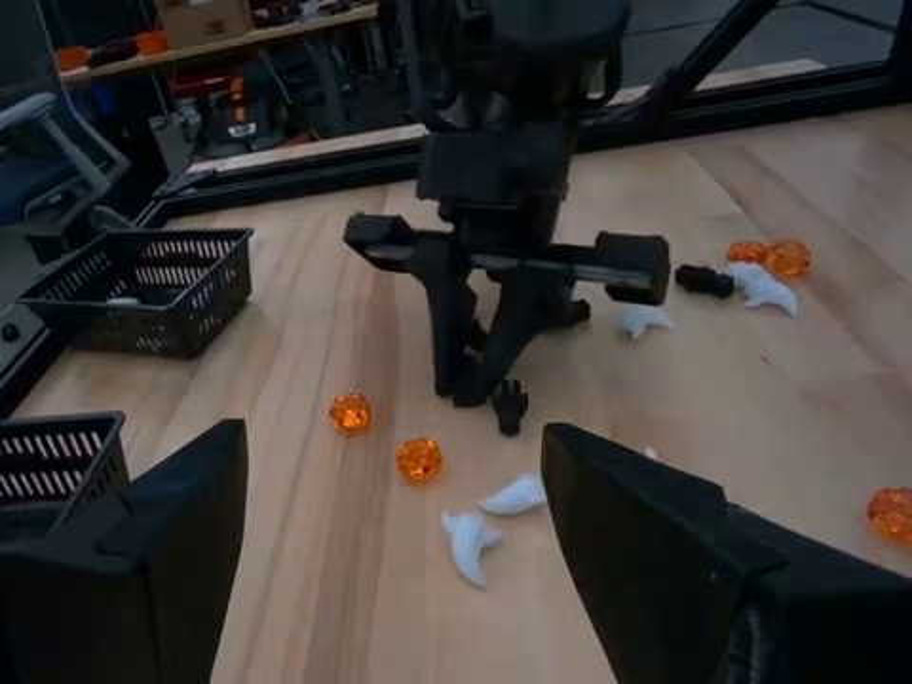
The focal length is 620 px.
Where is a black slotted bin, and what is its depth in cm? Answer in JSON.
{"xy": [133, 255], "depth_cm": 53.0}
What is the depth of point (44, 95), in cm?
198.3
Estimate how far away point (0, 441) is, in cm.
32.9
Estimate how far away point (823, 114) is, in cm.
55.8
